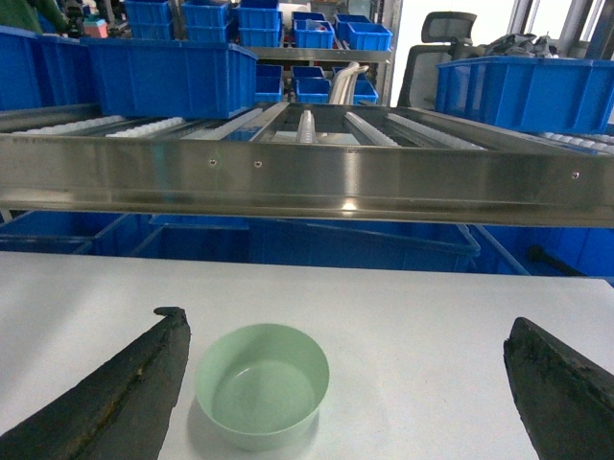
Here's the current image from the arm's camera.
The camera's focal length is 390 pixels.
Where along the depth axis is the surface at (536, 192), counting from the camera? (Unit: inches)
21
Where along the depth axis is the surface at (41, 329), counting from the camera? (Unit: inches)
17
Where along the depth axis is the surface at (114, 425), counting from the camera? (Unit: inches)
3
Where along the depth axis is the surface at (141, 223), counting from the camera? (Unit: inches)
58
